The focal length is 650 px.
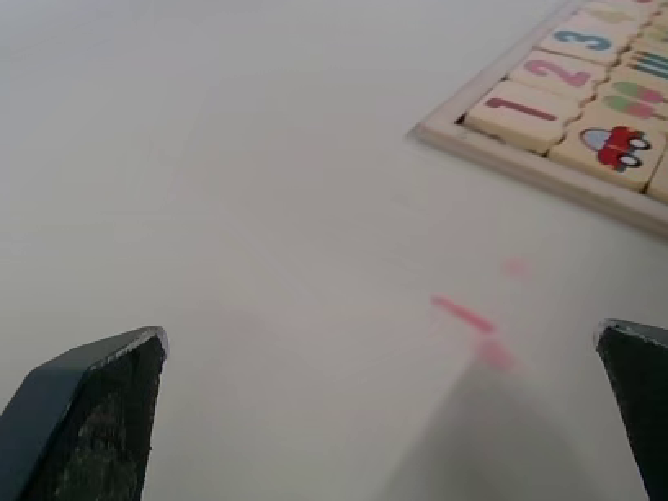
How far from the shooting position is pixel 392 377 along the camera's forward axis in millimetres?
124

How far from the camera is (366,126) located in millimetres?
198

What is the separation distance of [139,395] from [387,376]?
53 mm

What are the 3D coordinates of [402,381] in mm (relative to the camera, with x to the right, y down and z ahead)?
(13, 26, 123)

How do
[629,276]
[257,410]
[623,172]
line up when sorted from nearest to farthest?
[257,410], [629,276], [623,172]

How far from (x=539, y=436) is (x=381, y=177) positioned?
86mm

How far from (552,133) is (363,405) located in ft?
0.378

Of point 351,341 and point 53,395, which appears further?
point 351,341

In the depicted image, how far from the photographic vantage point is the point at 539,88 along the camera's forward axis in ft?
0.715

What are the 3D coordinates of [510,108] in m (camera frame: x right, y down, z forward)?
(0.056, -0.045, 0.203)

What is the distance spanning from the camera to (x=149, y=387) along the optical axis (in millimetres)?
90

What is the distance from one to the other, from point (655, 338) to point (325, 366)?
0.196 ft

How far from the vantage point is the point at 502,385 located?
4.91 inches

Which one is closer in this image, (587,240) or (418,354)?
(418,354)

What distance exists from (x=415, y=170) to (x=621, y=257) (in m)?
0.059

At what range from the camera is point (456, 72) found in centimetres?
23.4

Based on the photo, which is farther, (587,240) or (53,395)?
(587,240)

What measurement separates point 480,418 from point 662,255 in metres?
0.078

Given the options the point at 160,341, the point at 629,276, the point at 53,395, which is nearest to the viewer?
the point at 53,395

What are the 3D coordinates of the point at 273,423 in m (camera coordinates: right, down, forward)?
(-0.011, 0.031, 0.113)

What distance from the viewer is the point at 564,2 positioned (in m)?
0.306

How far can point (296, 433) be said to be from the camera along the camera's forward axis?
0.112 m

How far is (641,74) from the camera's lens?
0.236m
